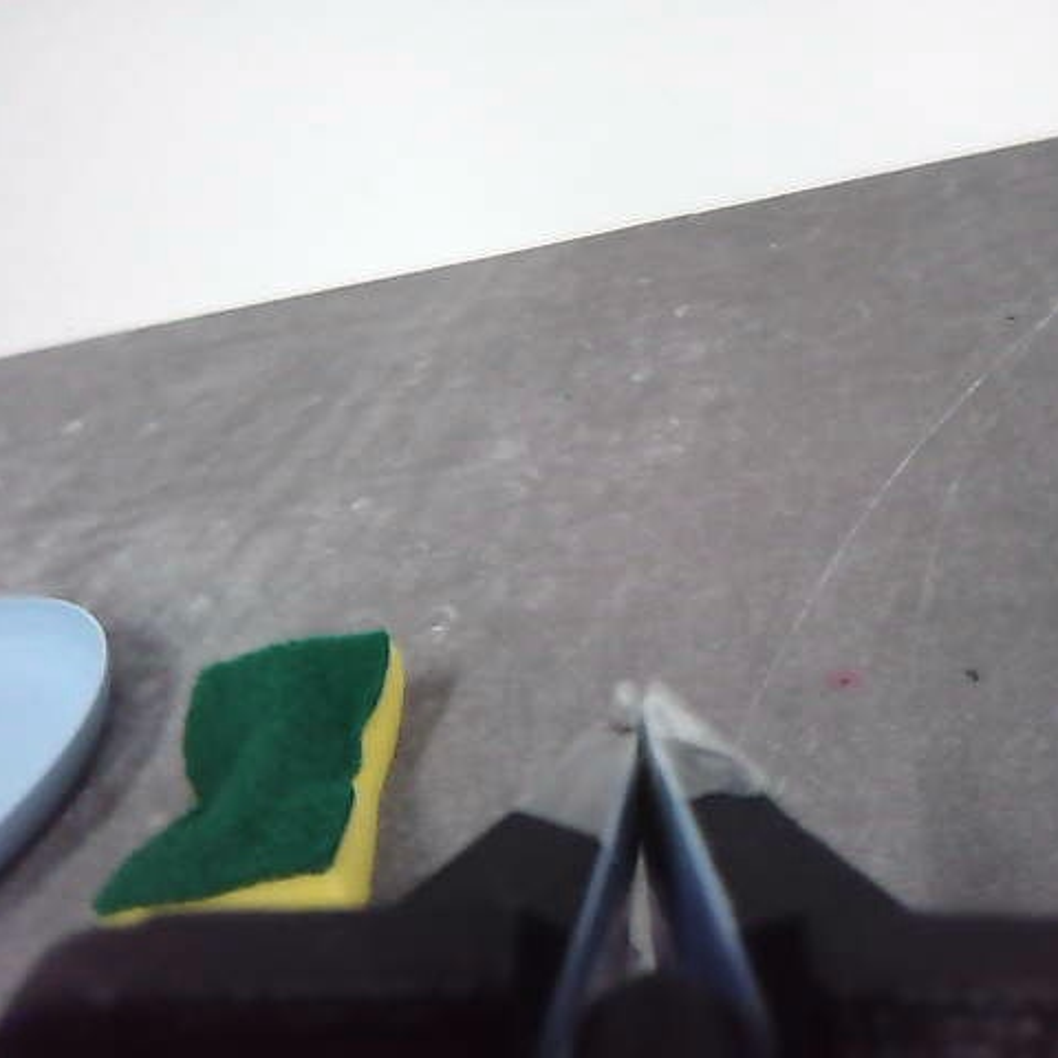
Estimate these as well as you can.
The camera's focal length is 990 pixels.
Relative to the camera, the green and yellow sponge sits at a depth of 29 centimeters.
